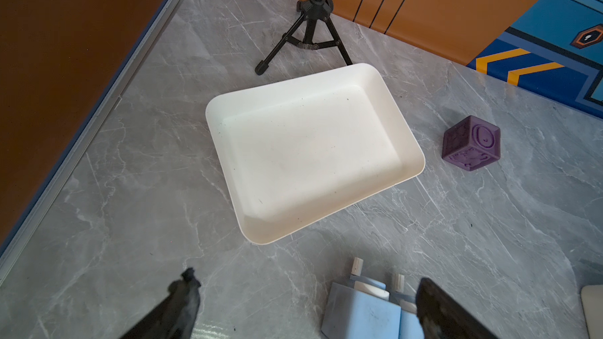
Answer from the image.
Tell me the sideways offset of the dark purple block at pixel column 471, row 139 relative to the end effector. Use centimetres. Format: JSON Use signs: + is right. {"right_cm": 24.6}
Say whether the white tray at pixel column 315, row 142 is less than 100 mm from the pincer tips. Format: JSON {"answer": false}
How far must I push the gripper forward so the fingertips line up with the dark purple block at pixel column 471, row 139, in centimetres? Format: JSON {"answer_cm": 25.9}
